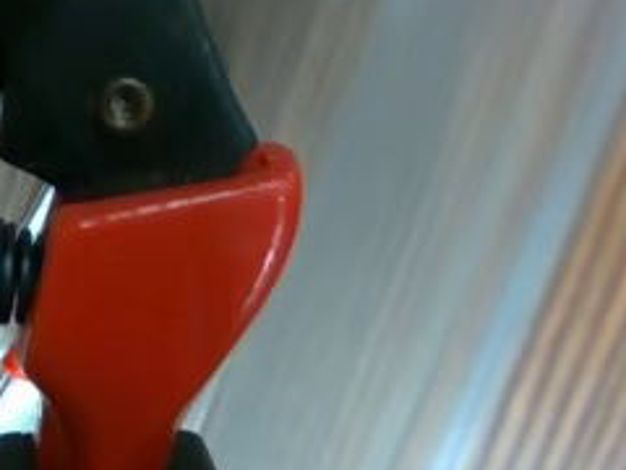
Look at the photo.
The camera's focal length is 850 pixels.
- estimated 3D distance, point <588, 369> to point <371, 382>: 6.7 centimeters.
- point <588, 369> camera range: 29.0 centimeters.
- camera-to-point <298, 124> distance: 25.0 centimeters.
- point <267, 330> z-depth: 26.2 centimeters.
